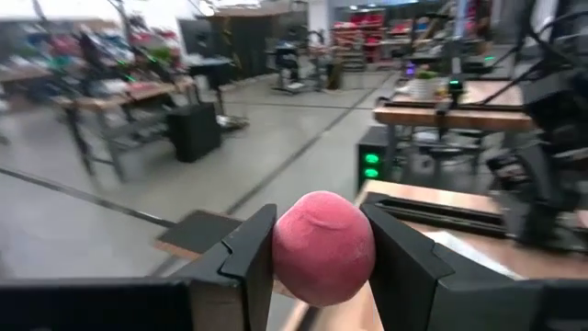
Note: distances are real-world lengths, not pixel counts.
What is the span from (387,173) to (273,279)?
6.863 ft

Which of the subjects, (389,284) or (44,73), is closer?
(389,284)

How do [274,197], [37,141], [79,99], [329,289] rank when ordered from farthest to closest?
[37,141] > [79,99] > [274,197] > [329,289]

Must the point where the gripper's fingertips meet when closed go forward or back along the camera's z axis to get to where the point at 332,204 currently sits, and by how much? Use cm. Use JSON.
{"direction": "back", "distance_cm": 2.2}

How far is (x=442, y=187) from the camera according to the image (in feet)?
7.579

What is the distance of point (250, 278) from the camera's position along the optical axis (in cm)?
6.4

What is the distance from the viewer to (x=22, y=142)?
14.976ft

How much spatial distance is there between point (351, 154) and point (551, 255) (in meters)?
2.797

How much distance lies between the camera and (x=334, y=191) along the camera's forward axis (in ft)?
8.732

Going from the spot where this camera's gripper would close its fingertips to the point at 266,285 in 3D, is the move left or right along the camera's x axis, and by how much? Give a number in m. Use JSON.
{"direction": "left", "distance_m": 0.018}

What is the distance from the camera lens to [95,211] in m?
2.645

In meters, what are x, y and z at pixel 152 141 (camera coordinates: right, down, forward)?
(-2.065, -0.393, 4.255)

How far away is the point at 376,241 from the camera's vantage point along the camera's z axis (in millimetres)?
88

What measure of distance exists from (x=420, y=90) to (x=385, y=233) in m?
1.919

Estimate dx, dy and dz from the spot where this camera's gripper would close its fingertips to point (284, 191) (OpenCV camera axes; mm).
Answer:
(-116, 193, 2624)

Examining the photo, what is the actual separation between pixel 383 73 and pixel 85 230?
5731 millimetres

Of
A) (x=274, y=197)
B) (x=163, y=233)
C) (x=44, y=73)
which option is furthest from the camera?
(x=44, y=73)

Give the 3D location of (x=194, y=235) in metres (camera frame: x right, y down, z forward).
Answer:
(-0.751, 0.497, 2.196)

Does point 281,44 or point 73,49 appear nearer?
point 73,49

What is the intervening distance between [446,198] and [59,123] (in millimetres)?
5922

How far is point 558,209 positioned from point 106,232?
8.869 feet

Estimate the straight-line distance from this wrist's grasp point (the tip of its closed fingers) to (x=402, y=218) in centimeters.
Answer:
69.2

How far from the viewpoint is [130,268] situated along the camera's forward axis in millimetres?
1927

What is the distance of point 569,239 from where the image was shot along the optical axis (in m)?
0.596

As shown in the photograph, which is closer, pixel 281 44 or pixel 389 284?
pixel 389 284

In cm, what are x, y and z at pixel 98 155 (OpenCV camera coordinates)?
(-234.1, -15.0, 350.5)

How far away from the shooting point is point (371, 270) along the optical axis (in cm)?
8.7
